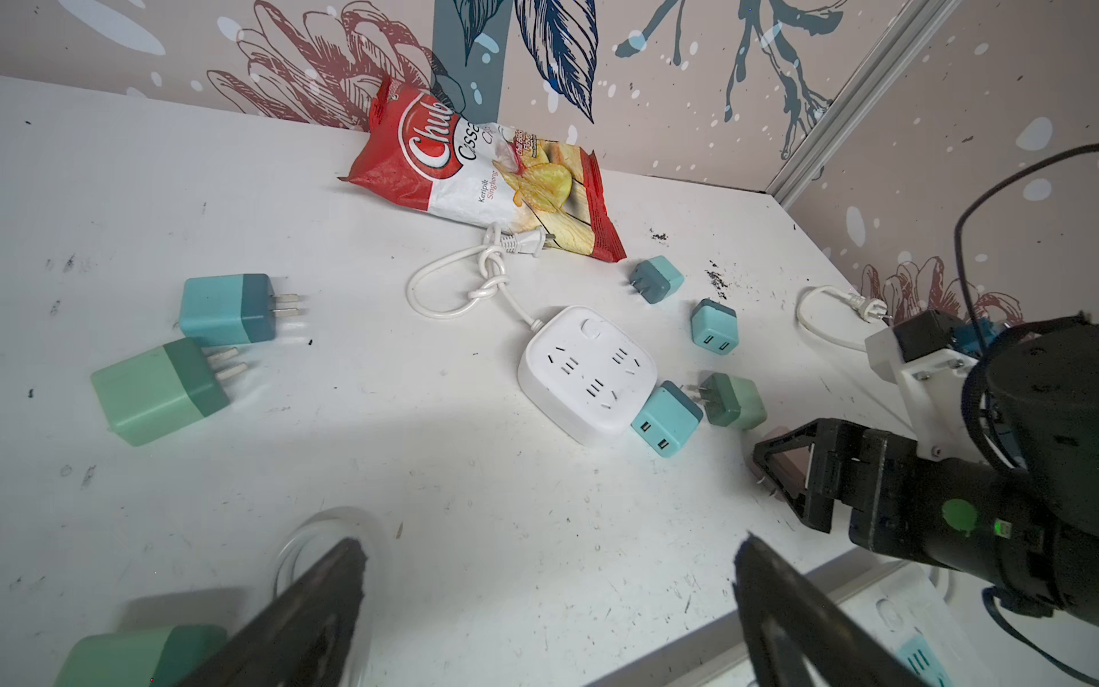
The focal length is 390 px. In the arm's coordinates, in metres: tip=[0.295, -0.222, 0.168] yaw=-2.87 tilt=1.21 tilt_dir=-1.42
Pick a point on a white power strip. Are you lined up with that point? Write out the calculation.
White power strip: pixel (585, 370)
Spot straight below the gripper: (453, 636)
Error right in the image ≈ 0.075 m
Error up in the image ≈ 0.156 m
Image right, in the arm's axes = (cos(yaw), sin(yaw)) = (cos(-2.87), sin(-2.87)) = (-0.963, -0.268)
Image up, in the arm's axes = (-sin(yaw), cos(yaw)) = (0.268, -0.963)
Move = error right * image right + error up * image up = 0.075 * (-0.963, -0.268) + 0.156 * (0.268, -0.963) = (-0.030, -0.170) m
Target = tip + move = (0.295, -0.222) + (-0.030, -0.170) = (0.265, -0.392) m
Distance to move = sqrt((-0.030)^2 + (-0.170)^2) = 0.173 m
Lined up (within 0.02 m)? 0.173 >= 0.02, so no
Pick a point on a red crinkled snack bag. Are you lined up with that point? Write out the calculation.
Red crinkled snack bag: pixel (471, 173)
Spot straight below the gripper: (453, 636)
Error right in the image ≈ -0.041 m (as if seen from straight overhead; perspective puts the point's pixel right of the landing spot)
Error up in the image ≈ 0.335 m
Image right, in the arm's axes = (cos(yaw), sin(yaw)) = (cos(-2.87), sin(-2.87)) = (-0.963, -0.268)
Image up, in the arm's axes = (-sin(yaw), cos(yaw)) = (0.268, -0.963)
Move = error right * image right + error up * image up = -0.041 * (-0.963, -0.268) + 0.335 * (0.268, -0.963) = (0.129, -0.312) m
Target = tip + move = (0.295, -0.222) + (0.129, -0.312) = (0.424, -0.534) m
Distance to move = sqrt(0.129^2 + (-0.312)^2) = 0.338 m
Lined up (within 0.02 m)? 0.338 >= 0.02, so no
